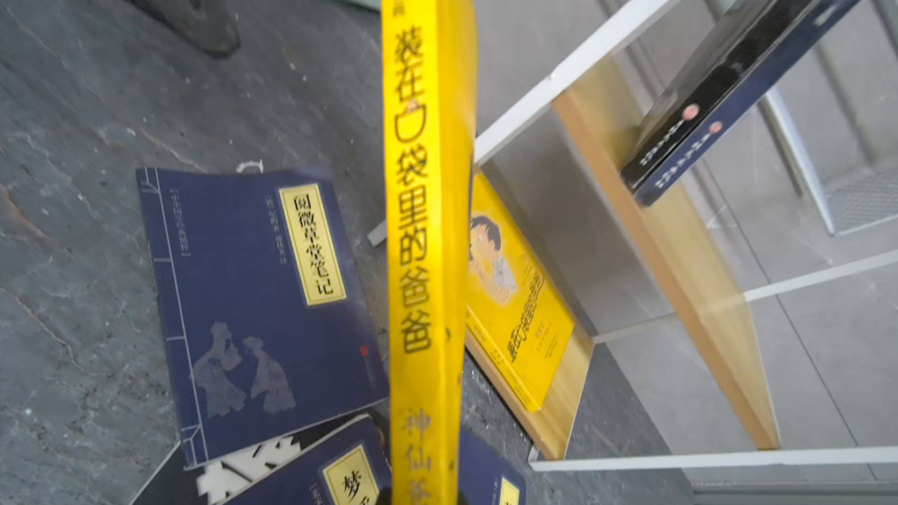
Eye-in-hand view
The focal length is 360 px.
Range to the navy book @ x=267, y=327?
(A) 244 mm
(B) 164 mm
(A)
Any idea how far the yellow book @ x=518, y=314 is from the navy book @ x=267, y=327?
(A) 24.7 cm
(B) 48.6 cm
(A)
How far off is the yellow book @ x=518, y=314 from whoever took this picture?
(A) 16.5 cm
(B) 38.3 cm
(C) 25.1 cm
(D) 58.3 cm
(B)
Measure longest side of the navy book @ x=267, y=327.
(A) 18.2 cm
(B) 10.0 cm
(A)
